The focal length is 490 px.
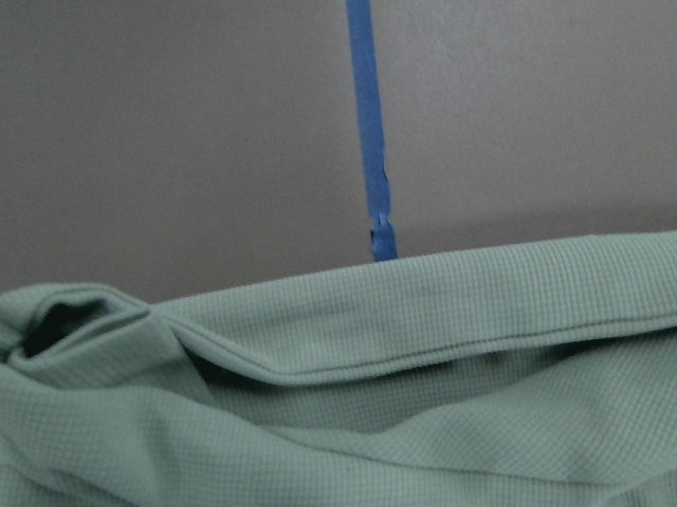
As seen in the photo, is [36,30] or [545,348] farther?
[36,30]

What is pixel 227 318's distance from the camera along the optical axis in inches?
6.77

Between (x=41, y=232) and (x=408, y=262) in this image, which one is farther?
(x=41, y=232)

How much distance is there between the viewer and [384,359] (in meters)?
0.167

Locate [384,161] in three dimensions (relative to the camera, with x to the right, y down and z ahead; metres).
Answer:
(0.019, -0.038, 0.204)

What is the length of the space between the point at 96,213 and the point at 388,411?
140 millimetres

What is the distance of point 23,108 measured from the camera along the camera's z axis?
0.203 metres

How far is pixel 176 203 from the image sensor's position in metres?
0.202

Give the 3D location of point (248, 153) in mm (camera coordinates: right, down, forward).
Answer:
(-38, -41, 203)

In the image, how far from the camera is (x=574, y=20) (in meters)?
0.209

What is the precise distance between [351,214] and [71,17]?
0.145 m

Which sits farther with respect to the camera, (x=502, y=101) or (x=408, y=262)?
(x=502, y=101)

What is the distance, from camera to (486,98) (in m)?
0.207

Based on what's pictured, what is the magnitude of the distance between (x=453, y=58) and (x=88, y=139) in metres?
0.156

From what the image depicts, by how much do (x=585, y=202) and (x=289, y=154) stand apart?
0.125 metres

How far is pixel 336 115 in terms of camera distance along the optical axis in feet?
0.671

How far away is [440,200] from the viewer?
204 mm

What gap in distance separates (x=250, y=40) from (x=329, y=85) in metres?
0.038

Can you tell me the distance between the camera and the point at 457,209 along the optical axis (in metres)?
0.203

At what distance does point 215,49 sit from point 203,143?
0.132 ft

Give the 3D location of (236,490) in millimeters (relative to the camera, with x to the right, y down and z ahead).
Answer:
(-31, 72, 148)
